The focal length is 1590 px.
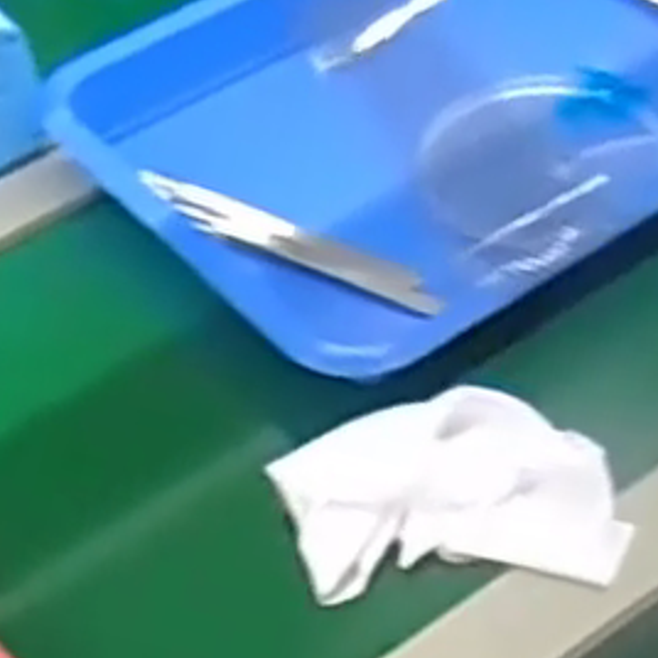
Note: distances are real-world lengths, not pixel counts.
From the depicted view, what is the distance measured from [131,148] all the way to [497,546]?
0.963 feet

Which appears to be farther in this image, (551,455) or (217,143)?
(217,143)

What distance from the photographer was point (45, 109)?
0.749 m

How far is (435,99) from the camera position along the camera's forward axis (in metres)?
0.751

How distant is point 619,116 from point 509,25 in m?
0.084

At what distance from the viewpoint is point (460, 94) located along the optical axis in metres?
0.752

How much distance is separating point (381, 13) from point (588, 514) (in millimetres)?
327

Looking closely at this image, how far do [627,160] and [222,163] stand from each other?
0.604 ft

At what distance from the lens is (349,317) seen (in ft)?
2.101

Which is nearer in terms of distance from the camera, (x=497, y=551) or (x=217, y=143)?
(x=497, y=551)

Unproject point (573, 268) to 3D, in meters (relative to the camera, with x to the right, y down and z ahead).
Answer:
(0.100, -0.025, 0.653)

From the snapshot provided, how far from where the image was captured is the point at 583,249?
652 mm

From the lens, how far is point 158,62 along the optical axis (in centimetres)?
77.1

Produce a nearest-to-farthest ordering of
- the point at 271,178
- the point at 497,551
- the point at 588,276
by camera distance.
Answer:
the point at 497,551, the point at 588,276, the point at 271,178

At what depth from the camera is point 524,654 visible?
52.5cm

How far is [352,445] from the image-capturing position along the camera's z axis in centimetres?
57.8

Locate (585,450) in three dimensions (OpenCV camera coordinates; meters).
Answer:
(0.093, 0.044, 0.571)

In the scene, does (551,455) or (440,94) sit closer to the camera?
(551,455)

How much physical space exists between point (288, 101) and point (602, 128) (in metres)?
0.147

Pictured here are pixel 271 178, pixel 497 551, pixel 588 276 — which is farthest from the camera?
pixel 271 178

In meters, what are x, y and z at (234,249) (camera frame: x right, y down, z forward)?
(-0.040, -0.033, 0.684)

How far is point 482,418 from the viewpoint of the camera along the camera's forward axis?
576 mm
